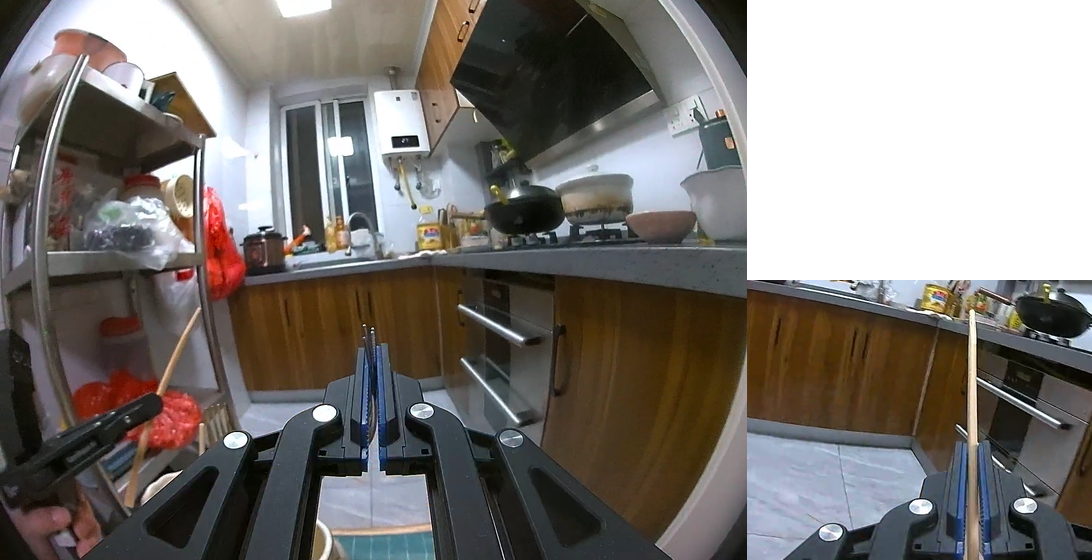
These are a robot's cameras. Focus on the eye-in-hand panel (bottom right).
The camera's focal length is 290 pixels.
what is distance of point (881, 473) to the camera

145.1 cm.

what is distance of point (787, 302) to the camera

121.7 cm.

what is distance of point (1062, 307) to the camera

94.1 cm.

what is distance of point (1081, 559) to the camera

6.5 cm.

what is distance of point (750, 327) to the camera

120.4 cm.

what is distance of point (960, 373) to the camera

124.1 cm.

